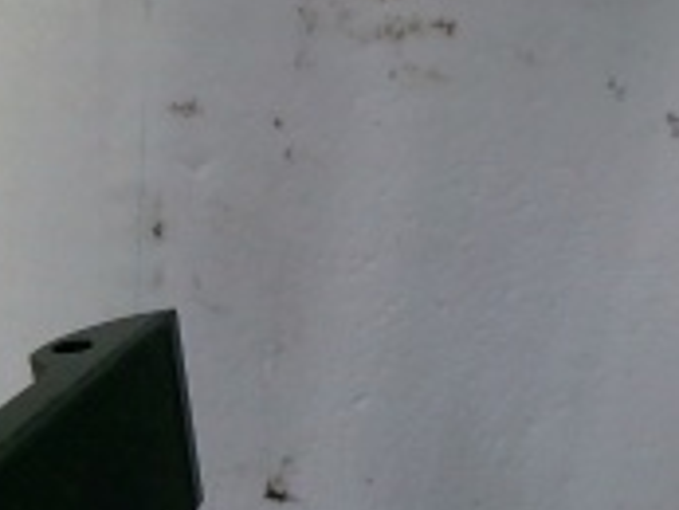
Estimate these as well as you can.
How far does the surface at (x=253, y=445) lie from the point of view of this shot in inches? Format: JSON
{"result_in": 9.2}
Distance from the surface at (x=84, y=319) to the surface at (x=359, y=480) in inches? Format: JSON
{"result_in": 3.3}
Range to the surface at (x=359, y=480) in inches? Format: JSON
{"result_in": 9.0}
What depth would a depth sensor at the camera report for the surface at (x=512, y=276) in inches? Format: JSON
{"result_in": 8.6}
